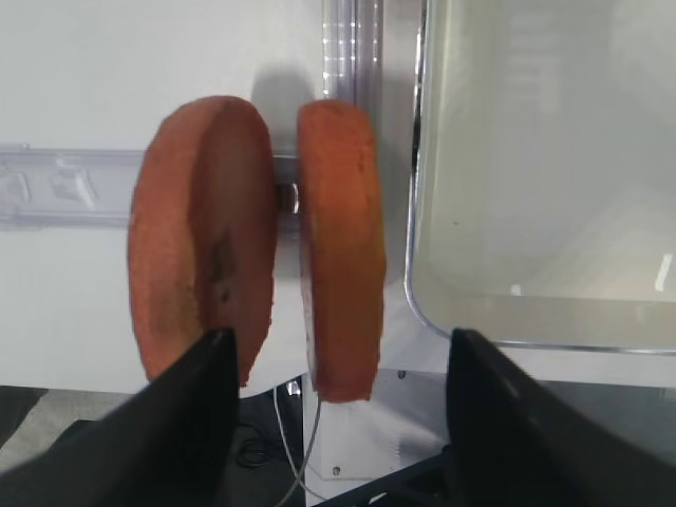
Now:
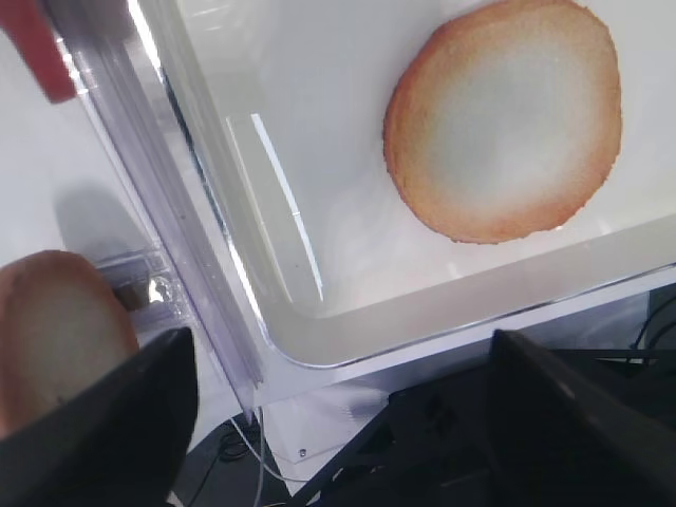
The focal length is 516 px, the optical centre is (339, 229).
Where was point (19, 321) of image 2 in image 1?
[219, 140]
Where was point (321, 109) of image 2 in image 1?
[550, 59]
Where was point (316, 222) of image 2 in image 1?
[494, 184]
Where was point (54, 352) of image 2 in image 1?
[232, 190]
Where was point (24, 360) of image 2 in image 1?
[213, 176]
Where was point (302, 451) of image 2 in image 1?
[336, 469]
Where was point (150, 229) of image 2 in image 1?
hidden
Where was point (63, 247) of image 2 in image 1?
hidden
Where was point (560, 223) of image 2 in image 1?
out of view
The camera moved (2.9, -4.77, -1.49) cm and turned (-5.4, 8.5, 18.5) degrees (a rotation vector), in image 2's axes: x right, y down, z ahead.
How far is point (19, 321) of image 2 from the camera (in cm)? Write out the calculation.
Match in image 1: (219, 140)
Lens distortion: small
Corrected for the turn = (219, 140) rotated by (5.4, -8.5, -18.5) degrees = (101, 143)
Parallax in y = 143 - 321 = -178 px
Pixels from centre = 143 - 229 = -86 px
Depth = (focal length * move down - pixels from centre * move ahead) / parallax = (516 * (-4.77) - (-86) * (-1.49)) / (-178) = (-2461.32 - 128.14) / (-178) = -2589.46 / (-178) = 14.5 cm
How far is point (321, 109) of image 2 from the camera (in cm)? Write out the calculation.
Match in image 1: (550, 59)
Lens distortion: small
Corrected for the turn = (550, 59) rotated by (5.4, -8.5, -18.5) degrees = (402, -35)
Parallax in y = -35 - 109 = -144 px
Pixels from centre = -35 - 229 = -264 px
Depth = (focal length * move down - pixels from centre * move ahead) / parallax = (516 * (-4.77) - (-264) * (-1.49)) / (-144) = (-2461.32 - 393.36) / (-144) = -2854.68 / (-144) = 19.8 cm
